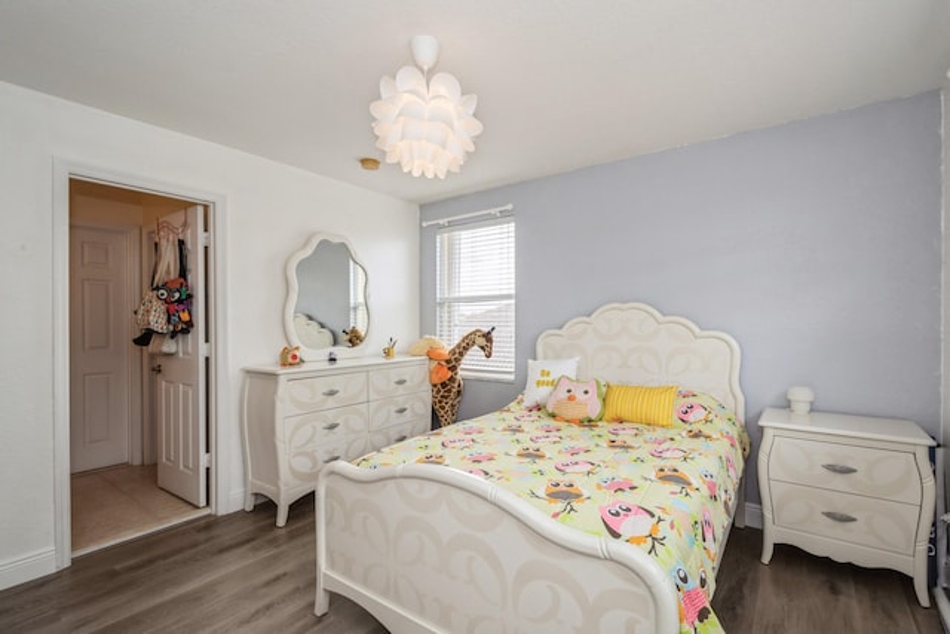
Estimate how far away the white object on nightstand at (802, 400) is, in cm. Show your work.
Edge pixels: (799, 385), (799, 414)
Real size ≈ 16.1 cm
Size in pixels = 414 - 385 = 29 px
Focal length ≈ 440 px
Distance = focal length · real size / size in pixels = 440 · 16.1 / 29 = 244.3 cm
